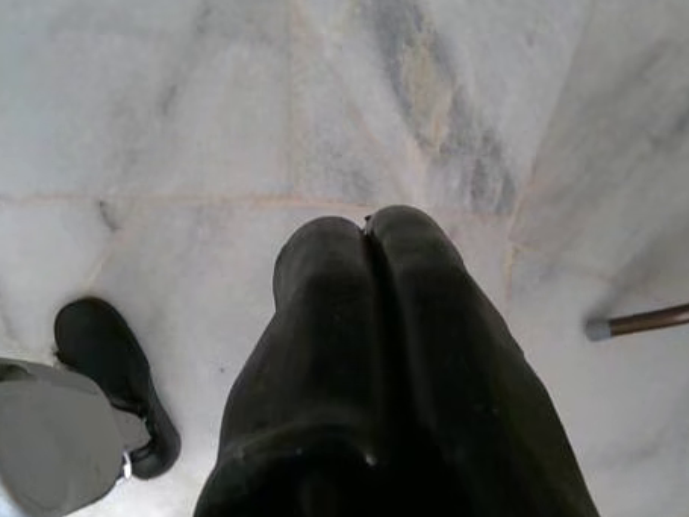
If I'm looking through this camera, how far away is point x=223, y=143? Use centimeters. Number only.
62.0
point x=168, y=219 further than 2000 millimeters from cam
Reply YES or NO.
NO
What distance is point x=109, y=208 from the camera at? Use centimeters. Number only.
60.5
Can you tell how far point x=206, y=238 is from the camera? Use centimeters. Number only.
62.4
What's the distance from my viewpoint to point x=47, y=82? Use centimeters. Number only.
58.7
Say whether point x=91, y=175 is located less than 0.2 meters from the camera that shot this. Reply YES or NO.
NO
